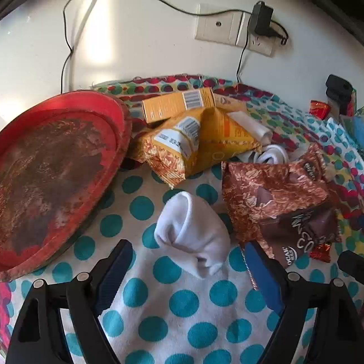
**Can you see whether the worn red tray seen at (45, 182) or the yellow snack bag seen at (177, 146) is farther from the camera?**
worn red tray

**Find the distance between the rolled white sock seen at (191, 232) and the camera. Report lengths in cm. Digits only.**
10.3

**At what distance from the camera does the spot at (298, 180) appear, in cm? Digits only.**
12.7

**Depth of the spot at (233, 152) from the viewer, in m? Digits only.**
0.168

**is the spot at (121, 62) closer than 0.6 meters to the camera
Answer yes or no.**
Yes.

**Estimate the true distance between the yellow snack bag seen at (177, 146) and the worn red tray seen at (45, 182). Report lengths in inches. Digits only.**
6.9

